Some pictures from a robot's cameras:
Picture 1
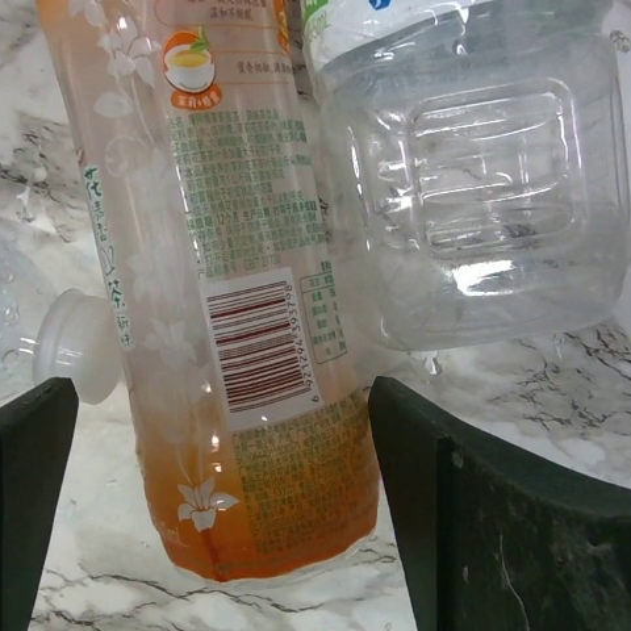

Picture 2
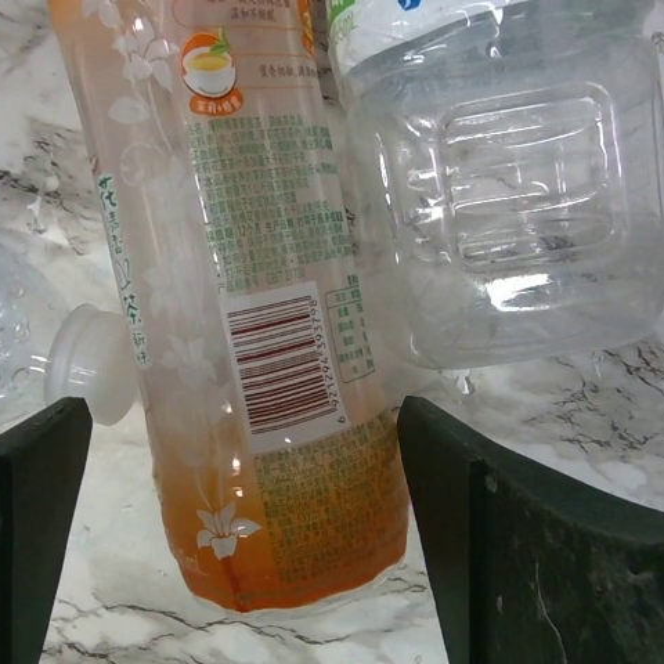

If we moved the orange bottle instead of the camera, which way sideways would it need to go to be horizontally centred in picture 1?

right

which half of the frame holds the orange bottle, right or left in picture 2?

left

